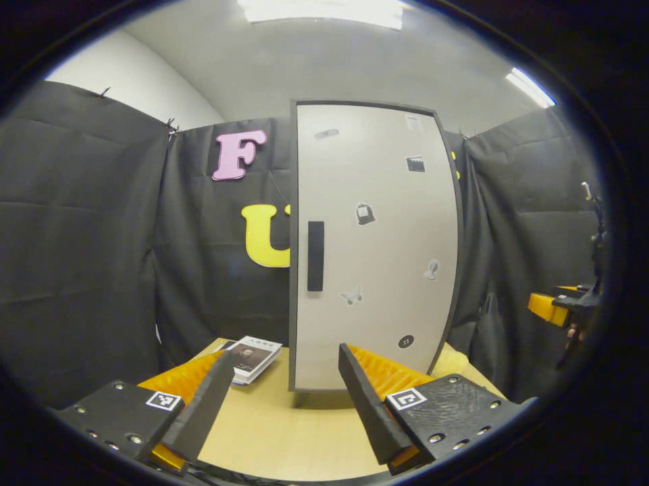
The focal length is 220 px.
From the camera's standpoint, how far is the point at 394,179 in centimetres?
44.1

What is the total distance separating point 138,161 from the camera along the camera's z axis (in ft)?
2.546

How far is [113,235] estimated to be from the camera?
641 millimetres

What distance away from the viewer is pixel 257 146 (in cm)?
104.4

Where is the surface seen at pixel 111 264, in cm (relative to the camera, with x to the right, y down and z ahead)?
(-94.7, 10.7, 61.1)

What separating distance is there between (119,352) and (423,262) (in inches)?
49.66

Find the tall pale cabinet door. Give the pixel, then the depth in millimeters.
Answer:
(381, 237), 439 millimeters

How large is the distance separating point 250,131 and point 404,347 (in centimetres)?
134.1

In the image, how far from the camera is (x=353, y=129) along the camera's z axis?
1.450 ft

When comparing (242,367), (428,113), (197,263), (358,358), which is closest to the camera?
(358,358)

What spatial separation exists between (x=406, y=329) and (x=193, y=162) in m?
1.318

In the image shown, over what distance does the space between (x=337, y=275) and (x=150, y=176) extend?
1.187 metres

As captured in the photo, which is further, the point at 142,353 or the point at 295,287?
the point at 142,353

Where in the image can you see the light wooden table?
(272, 425)

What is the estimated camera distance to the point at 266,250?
0.995 metres

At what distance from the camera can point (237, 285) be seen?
97.8 centimetres

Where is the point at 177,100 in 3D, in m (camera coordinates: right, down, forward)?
(-1.427, -1.755, 1.388)

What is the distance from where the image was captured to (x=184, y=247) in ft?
3.057

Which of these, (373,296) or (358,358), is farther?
(373,296)
